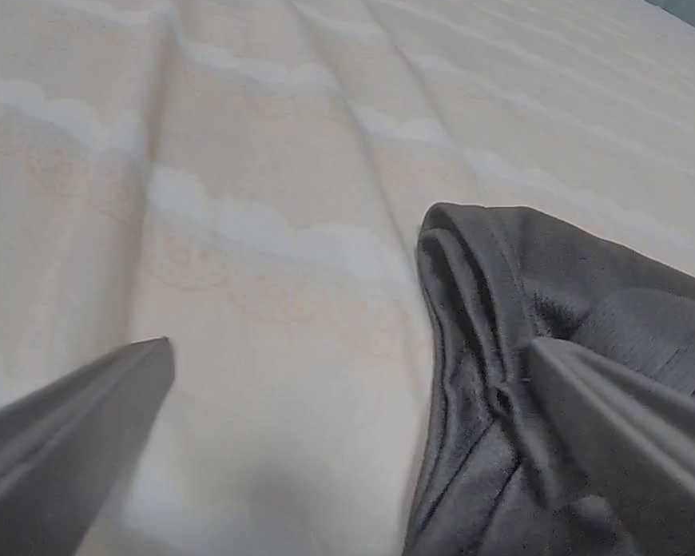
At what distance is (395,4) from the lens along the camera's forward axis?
0.25 m

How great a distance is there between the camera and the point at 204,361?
0.321 ft

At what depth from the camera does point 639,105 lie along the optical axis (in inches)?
10.34

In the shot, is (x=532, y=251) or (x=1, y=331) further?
(x=532, y=251)

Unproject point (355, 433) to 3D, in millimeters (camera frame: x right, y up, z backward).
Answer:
(2, -36, -99)

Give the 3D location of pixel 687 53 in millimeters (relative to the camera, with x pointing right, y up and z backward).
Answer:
(575, 327, -495)

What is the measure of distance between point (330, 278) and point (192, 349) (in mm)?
41

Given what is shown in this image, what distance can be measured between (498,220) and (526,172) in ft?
0.21

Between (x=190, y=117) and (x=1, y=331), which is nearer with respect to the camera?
(x=1, y=331)

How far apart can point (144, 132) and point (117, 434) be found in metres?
0.09

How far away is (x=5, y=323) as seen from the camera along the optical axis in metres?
0.09

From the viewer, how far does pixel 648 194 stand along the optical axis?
0.618ft

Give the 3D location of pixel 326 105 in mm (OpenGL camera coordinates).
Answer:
(-9, 69, -157)

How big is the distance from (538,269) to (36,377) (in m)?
0.13

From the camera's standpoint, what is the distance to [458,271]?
11.7cm

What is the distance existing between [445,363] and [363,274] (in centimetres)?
3.3

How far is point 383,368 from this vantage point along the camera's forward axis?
0.11m

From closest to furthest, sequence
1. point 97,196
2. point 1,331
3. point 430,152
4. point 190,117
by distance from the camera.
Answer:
point 1,331, point 97,196, point 190,117, point 430,152

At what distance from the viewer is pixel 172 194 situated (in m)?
0.12

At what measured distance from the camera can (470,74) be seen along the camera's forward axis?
213 mm

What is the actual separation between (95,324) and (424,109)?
0.501 feet

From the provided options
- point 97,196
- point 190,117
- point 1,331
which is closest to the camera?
point 1,331

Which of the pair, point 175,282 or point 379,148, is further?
point 379,148
